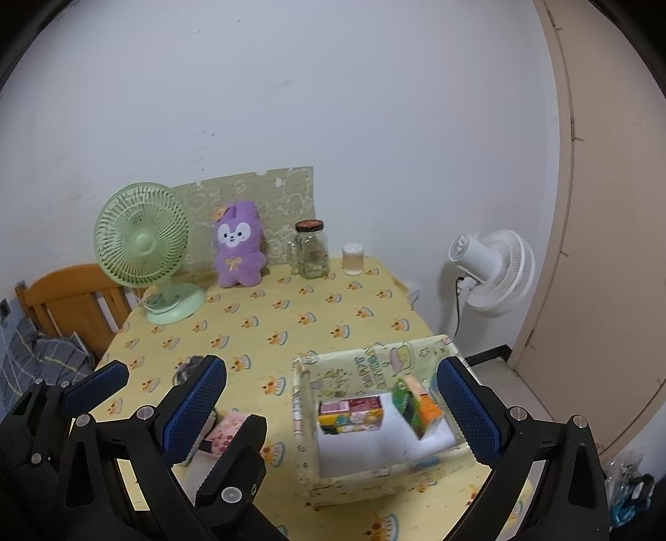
Report the depth value at the floppy fabric basket at (333, 487). I need it in millimeters. Use a full sentence.
Answer: From where the picture was taken, the floppy fabric basket at (333, 487) is about 152 millimetres away.
camera distance: the spot at (323, 107) less than the spot at (325, 445)?
Answer: no
Would you say the spot at (266, 298) sits under 280 millimetres away from the camera?
Answer: no
i need the depth for the spot at (441, 472)
I need it in millimeters. Use a full sentence.
Answer: Along the camera's viewing axis, the spot at (441, 472) is 190 millimetres out.
What's the range from the camera to the spot at (287, 342) (millimeters)? Use a full sentence.
Answer: The camera's distance to the spot at (287, 342) comes out to 453 millimetres.
What's the straight distance from the spot at (266, 298) over to the floppy fabric basket at (333, 487) (millimeters)? Use a full sentence.
Answer: The distance from the spot at (266, 298) to the floppy fabric basket at (333, 487) is 480 millimetres.
Report the point-to-point distance between the spot at (287, 342) and the spot at (441, 472). I need it in millimeters. Use a full sentence.
Answer: As the crow flies, the spot at (287, 342) to the spot at (441, 472) is 336 millimetres.
What distance is there between the spot at (420, 190) and the spot at (325, 445) (millimeters)? Use a full sentence.
Answer: The vector from the spot at (420, 190) to the spot at (325, 445) has a length of 718 millimetres.
